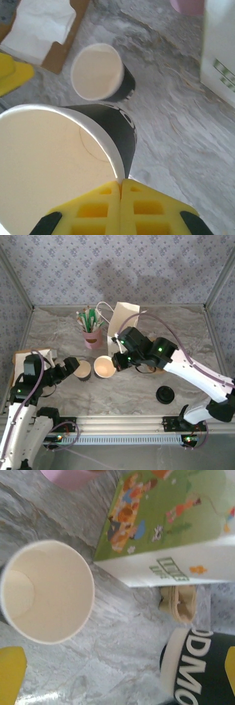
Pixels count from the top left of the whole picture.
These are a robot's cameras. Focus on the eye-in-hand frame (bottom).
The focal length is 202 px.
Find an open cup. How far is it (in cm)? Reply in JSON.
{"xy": [45, 591], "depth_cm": 25.1}
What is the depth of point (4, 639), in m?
0.239
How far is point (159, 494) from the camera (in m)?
0.315
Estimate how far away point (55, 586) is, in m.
0.232
